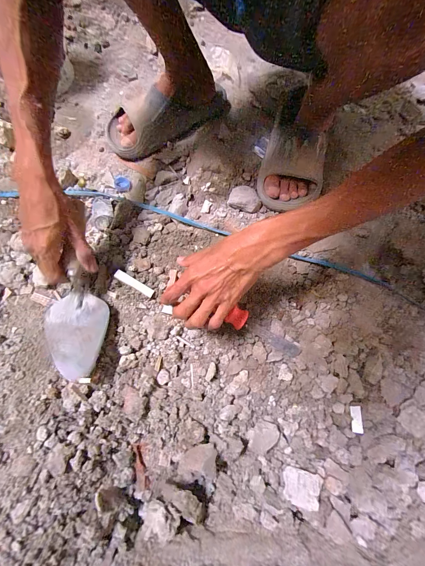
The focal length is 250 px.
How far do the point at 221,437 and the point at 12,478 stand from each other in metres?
0.280

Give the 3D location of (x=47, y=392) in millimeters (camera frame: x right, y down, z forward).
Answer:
(-250, 166, 383)

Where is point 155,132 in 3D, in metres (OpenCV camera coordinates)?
(-0.125, -0.327, 0.548)

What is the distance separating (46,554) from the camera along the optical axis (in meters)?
0.301

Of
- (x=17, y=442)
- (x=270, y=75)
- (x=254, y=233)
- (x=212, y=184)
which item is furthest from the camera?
(x=270, y=75)

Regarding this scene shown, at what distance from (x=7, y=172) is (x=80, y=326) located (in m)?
0.458

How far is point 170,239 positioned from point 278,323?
25.5 cm

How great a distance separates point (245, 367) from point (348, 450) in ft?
0.609

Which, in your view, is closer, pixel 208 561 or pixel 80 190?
pixel 208 561

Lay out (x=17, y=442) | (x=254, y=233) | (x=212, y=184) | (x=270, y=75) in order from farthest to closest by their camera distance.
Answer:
(x=270, y=75) > (x=212, y=184) > (x=17, y=442) > (x=254, y=233)

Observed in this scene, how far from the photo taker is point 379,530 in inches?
13.29

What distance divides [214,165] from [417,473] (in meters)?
0.601

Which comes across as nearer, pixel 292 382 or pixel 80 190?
pixel 292 382

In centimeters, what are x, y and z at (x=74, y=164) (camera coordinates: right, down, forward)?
(-32.1, -27.4, 58.4)

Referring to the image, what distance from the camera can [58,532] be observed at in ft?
1.041

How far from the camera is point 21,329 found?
0.416m

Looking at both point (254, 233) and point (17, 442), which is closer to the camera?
point (254, 233)

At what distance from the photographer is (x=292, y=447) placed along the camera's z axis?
0.372 metres

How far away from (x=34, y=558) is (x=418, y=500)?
1.614ft

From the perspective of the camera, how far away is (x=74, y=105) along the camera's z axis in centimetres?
62.1

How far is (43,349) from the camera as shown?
405 mm

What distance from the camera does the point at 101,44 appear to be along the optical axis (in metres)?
0.715

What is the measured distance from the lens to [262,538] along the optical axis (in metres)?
0.334
